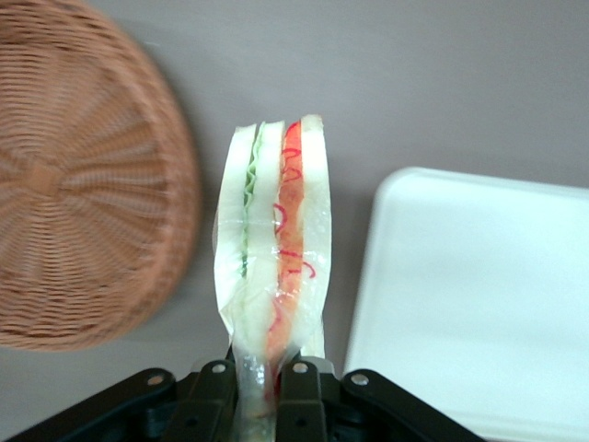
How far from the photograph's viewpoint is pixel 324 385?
0.377ft

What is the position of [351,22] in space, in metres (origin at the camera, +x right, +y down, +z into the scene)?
(0.044, -0.165, 0.289)

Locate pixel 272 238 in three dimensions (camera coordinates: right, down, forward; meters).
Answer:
(-0.010, 0.005, 0.146)

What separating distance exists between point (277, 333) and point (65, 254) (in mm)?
288

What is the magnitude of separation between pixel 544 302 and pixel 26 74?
1.650ft

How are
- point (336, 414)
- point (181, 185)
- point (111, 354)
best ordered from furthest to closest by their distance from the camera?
point (111, 354) → point (181, 185) → point (336, 414)

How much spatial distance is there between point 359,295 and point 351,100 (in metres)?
0.178

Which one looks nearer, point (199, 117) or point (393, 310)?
point (199, 117)

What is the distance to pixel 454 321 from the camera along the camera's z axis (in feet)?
1.144

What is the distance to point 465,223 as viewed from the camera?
324 mm

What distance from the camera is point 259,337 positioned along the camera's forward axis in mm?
134

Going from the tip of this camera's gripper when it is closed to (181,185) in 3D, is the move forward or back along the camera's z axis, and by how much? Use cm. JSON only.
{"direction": "forward", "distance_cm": 10.3}

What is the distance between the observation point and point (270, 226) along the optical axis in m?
0.148

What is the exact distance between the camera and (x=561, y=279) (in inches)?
13.15

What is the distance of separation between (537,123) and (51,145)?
0.417m

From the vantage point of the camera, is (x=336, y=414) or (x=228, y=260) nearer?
(x=336, y=414)

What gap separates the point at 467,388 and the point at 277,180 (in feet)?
1.106

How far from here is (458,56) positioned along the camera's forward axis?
292mm

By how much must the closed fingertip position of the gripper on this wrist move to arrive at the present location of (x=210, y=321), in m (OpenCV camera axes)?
(-0.074, 0.043, 0.192)

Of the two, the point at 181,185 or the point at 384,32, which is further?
the point at 384,32

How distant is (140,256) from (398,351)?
26.7cm

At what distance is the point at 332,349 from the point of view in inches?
14.21

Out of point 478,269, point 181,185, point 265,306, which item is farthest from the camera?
point 478,269

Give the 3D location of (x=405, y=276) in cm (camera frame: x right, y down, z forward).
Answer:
(10.3, 4.8, 33.9)

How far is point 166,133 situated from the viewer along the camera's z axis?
25.5 cm

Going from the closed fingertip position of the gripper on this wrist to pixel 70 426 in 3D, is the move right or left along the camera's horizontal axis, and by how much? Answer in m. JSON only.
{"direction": "left", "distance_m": 0.045}

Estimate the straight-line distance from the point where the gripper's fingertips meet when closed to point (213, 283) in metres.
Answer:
0.194
